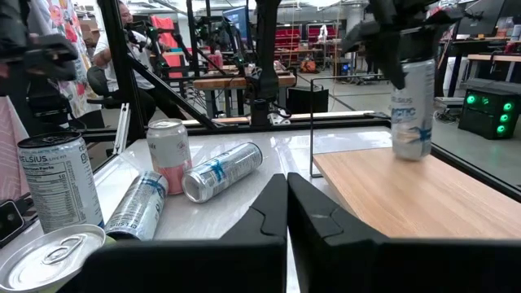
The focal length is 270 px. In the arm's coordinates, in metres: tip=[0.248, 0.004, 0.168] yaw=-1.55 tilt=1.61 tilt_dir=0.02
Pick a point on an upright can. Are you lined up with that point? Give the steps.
Upright can: at (410, 110)
Where the gripper would land, going straight down: below the image
Offset right in the image ≈ 0.214 m
Offset up in the image ≈ 0.303 m
Image right, in the arm's axes = (cos(yaw), sin(yaw)) = (cos(-1.55), sin(-1.55)) = (0.021, -1.000)
Image up, in the arm's axes = (-sin(yaw), cos(yaw)) = (1.000, 0.021)
Move = offset right · image right + offset up · image up = 0.214 · (0.021, -1.000) + 0.303 · (1.000, 0.021) = (0.307, -0.208) m
Goal = tip + move = (0.248, 0.004) + (0.307, -0.208) = (0.555, -0.204) m
Distance to move = √(0.307² + (-0.208)²) = 0.371 m
Lined up (within 0.02 m)? 0.371 ≥ 0.02, so no
